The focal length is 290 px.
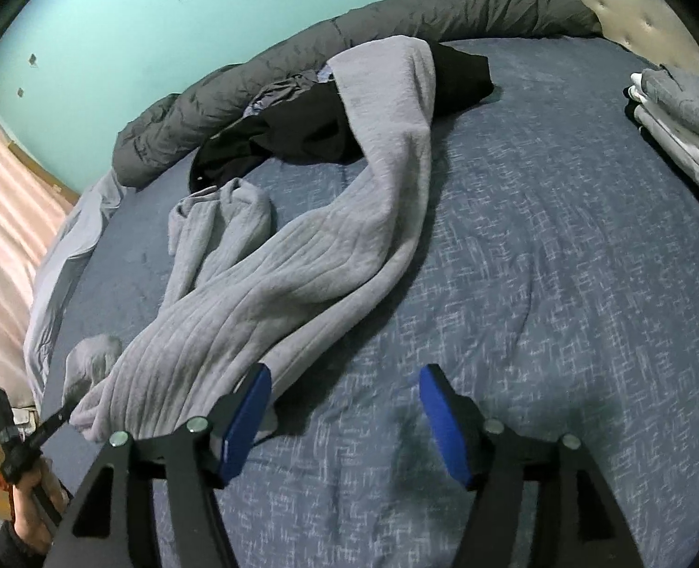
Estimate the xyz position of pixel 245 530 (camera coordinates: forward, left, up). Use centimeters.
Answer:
(17.2, 9.3, -21.8)

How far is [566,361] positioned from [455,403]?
147mm

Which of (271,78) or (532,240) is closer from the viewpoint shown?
(532,240)

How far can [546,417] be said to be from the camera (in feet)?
0.487

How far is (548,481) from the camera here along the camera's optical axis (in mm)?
52

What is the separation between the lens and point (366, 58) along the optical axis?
318mm

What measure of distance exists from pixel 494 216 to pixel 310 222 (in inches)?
6.91

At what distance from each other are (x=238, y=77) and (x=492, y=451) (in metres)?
0.956

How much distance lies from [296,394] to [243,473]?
96mm

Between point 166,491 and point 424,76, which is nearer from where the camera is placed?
point 166,491

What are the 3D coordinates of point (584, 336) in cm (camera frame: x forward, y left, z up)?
(16.2, -18.0, -3.8)

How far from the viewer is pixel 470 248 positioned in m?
0.243

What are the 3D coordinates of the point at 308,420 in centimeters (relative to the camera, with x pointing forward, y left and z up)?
(22.3, 3.5, -11.6)

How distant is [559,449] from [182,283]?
0.345 meters

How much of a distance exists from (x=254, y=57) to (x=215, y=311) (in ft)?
3.073

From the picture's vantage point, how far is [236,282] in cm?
21.4

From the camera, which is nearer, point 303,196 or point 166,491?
point 166,491

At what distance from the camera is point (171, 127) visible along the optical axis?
2.275 feet

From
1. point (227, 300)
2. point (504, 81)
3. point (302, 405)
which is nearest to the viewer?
point (227, 300)

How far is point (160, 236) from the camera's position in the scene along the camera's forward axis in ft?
1.730

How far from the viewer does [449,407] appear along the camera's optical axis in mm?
83

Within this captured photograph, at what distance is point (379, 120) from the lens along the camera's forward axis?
274 mm

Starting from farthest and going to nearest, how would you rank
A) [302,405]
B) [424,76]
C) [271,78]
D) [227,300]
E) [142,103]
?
[142,103]
[271,78]
[424,76]
[302,405]
[227,300]
